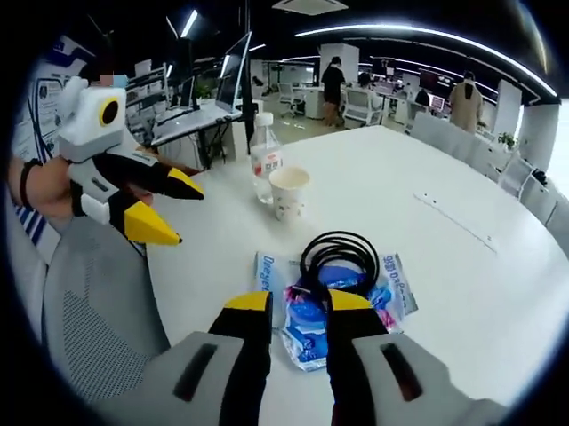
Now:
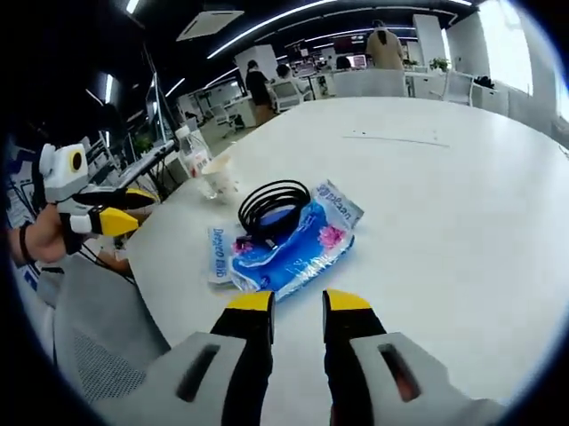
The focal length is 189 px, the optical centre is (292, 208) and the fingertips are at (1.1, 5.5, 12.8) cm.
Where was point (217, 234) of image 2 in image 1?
[267, 264]
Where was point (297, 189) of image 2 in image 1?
[368, 252]
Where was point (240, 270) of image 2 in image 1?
[292, 331]
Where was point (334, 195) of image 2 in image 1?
[398, 277]
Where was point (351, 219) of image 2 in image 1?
[405, 310]
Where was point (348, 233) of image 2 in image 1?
[398, 325]
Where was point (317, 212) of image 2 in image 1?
[385, 299]
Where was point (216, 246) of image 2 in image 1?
[263, 279]
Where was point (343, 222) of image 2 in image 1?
[397, 310]
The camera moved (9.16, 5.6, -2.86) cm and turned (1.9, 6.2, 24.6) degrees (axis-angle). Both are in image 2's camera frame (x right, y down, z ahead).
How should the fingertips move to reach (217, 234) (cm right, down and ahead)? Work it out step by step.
Match in image 1: (267, 264)
Lens distortion: too large to triangulate
Estimated depth ≈ 26.8 cm
Right of the camera ≈ -11.4 cm
Down from the camera ≈ 4.1 cm
From the fingertips = (right, down, depth) - fingertips = (-11.4, 4.1, 26.8) - (1.1, 5.5, 12.8) = (-12.5, -1.4, 14.0) cm
Between the fingers? no
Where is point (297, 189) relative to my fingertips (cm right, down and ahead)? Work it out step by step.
Match in image 1: (368, 252)
Lens distortion: too large to triangulate
Estimated depth ≈ 29.2 cm
Right of the camera = (x - centre x) · depth / focal length = (297 - 292) · 29.2 / 189 = 0.8 cm
Down from the camera = (y - centre y) · depth / focal length = (189 - 208) · 29.2 / 189 = -2.9 cm
From the fingertips = (right, down, depth) - fingertips = (0.8, -2.9, 29.2) - (1.1, 5.5, 12.8) = (-0.3, -8.4, 16.4) cm
Between the fingers? no
